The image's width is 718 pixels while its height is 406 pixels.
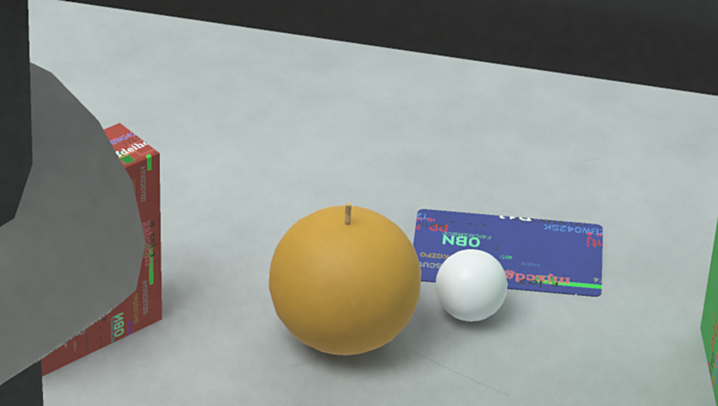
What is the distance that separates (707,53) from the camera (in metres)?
0.646

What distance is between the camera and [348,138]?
1.131 meters

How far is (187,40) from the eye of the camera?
1.197m

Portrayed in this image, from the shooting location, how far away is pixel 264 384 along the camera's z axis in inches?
38.59

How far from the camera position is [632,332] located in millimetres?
1018

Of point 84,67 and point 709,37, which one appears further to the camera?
point 84,67

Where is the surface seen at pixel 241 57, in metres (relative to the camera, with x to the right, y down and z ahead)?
(-0.060, -0.074, 1.186)

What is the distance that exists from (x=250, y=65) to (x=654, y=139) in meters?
0.207

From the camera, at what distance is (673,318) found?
1.027m

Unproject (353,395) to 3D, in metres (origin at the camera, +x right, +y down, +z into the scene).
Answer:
(-0.002, 0.081, 0.977)

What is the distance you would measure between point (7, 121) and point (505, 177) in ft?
1.537

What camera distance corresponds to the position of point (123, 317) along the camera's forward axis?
99.4 cm

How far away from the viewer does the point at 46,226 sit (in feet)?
2.306

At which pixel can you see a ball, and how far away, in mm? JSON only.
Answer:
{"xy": [471, 285], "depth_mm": 1000}

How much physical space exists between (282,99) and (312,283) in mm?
212

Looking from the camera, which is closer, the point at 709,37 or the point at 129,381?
the point at 709,37

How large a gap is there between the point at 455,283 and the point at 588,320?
65 millimetres

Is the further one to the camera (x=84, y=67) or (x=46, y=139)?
(x=84, y=67)
